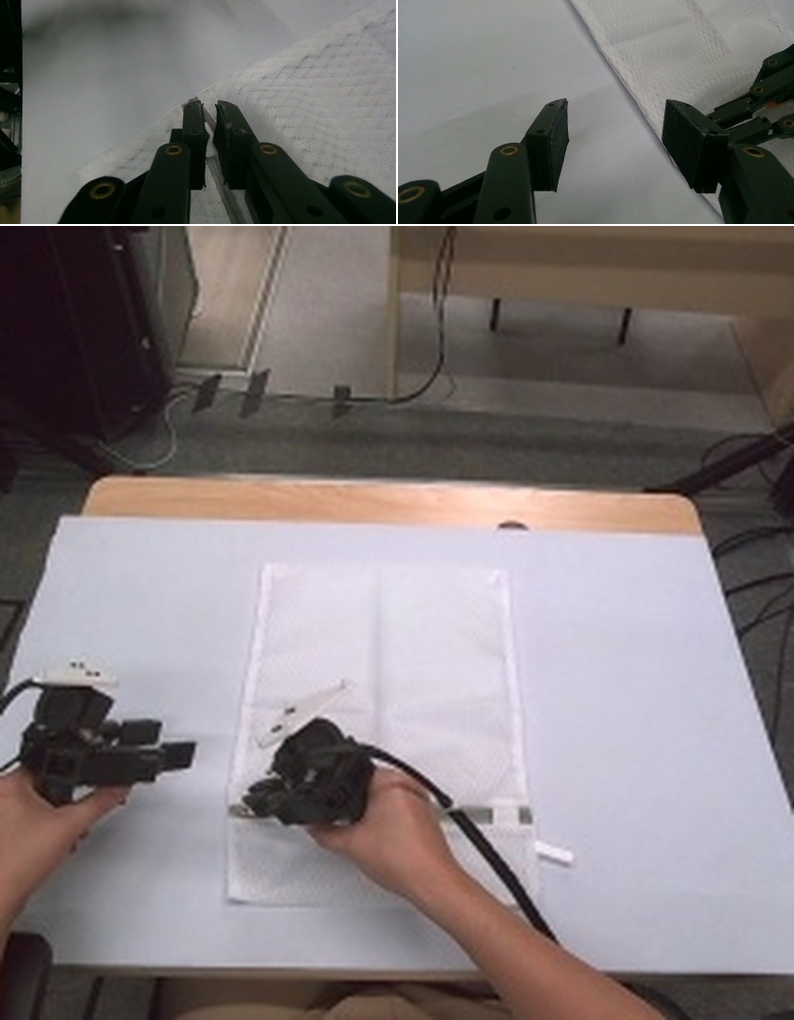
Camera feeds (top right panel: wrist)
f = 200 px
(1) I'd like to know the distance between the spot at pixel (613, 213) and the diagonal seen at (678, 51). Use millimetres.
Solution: Approximately 160 mm.
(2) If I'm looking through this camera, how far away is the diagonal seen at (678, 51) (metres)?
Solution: Its depth is about 0.201 m.
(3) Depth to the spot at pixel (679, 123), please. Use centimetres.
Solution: Close to 8.7 cm.
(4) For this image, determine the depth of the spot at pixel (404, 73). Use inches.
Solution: Approximately 5.0 in.
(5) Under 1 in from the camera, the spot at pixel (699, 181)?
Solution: No
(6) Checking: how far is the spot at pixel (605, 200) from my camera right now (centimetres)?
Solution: Its depth is about 13.5 cm.
